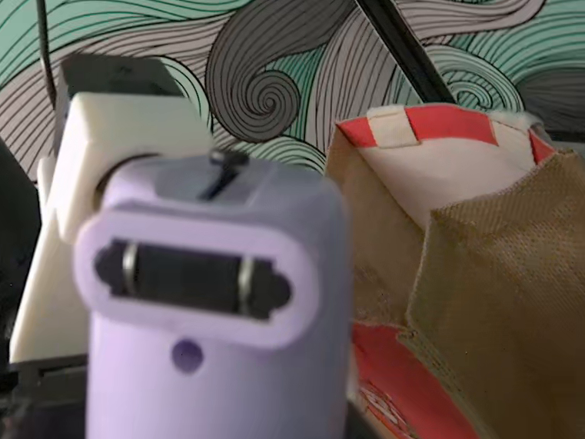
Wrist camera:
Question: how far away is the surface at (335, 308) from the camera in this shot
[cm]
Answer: Approximately 7.2 centimetres.

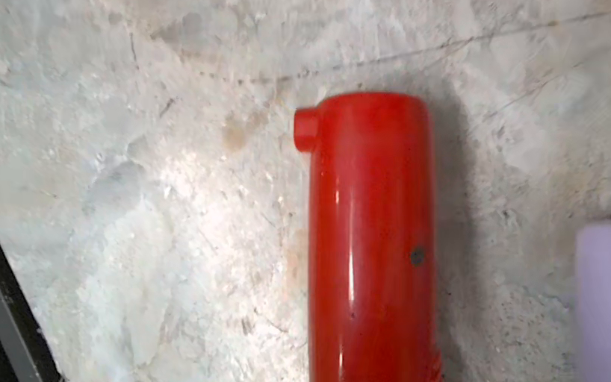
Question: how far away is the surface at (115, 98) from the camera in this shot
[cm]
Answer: Approximately 18.1 centimetres.

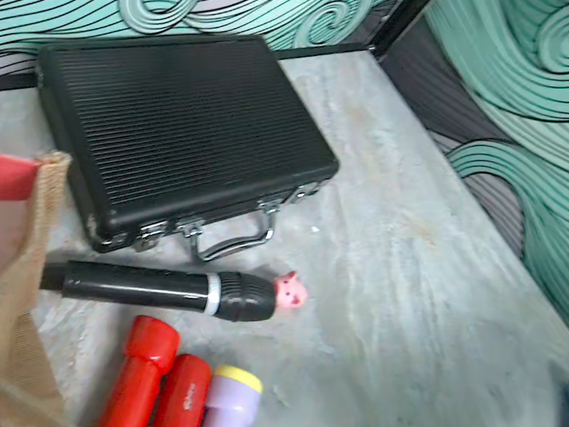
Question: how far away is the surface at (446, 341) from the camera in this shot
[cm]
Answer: Approximately 58.0 centimetres.

